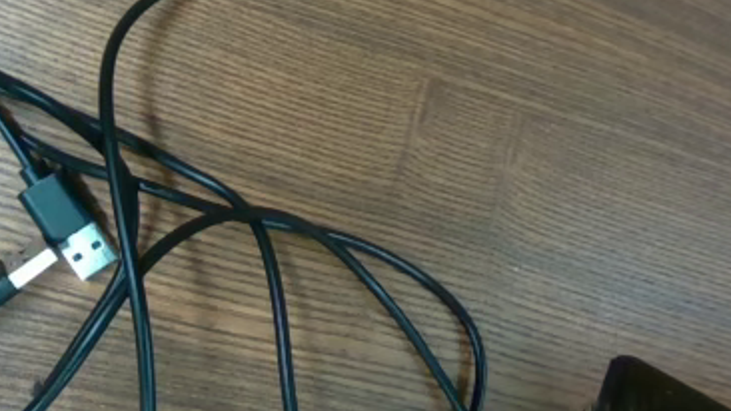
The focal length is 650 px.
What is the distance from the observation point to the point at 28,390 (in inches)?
6.75

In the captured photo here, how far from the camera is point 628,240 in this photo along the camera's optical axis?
0.794 ft

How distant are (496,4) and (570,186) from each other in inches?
2.68

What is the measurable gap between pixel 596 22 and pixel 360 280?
0.129 metres

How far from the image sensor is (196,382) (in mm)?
187

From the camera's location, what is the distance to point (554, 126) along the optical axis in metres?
0.232

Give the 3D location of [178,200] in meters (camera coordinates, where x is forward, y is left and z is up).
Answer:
(0.184, 0.054, 0.002)

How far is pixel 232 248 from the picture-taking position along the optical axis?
0.629 ft

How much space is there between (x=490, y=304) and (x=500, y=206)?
0.107 feet

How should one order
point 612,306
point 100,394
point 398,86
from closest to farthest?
point 100,394, point 398,86, point 612,306

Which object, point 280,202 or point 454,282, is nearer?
point 280,202

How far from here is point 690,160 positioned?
0.253 meters

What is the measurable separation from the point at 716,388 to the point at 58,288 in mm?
230

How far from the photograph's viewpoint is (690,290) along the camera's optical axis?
251 mm

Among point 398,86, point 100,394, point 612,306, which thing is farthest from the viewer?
point 612,306

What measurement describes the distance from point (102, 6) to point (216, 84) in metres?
0.040

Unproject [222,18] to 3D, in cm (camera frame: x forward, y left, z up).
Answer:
(19.1, 4.4, 5.7)

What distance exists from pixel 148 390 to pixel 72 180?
0.202 ft

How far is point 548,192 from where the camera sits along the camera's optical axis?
230mm

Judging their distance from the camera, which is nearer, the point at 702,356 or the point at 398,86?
the point at 398,86

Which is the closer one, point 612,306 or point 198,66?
point 198,66

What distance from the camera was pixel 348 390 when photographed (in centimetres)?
20.4

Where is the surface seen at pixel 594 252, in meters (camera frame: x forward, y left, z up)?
(0.237, -0.079, -0.016)
